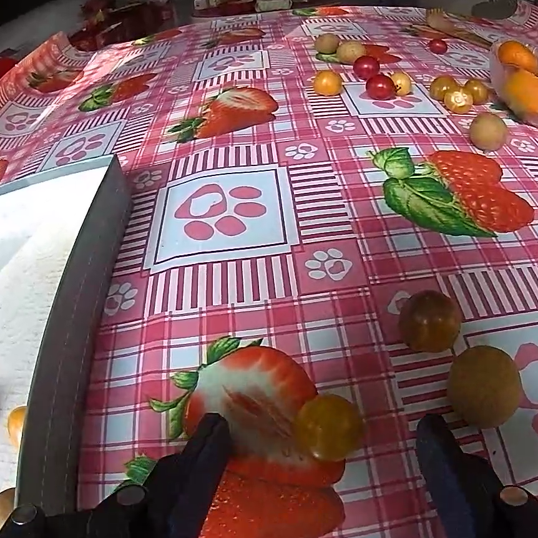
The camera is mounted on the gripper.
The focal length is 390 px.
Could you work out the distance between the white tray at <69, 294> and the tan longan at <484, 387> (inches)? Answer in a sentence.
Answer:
The white tray at <69, 294> and the tan longan at <484, 387> are 5.9 in apart.
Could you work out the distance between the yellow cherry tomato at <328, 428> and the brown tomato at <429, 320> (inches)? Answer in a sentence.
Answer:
The yellow cherry tomato at <328, 428> and the brown tomato at <429, 320> are 2.0 in apart.
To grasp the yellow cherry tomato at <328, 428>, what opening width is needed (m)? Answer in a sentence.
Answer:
To grasp the yellow cherry tomato at <328, 428>, the gripper must open about 0.022 m.
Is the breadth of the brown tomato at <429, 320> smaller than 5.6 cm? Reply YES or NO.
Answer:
YES
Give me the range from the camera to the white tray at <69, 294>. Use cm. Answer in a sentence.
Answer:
The z-distance from the camera to the white tray at <69, 294> is 12.3 cm.
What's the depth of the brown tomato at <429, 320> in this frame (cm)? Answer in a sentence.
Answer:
The distance between the lens and the brown tomato at <429, 320> is 12.9 cm.
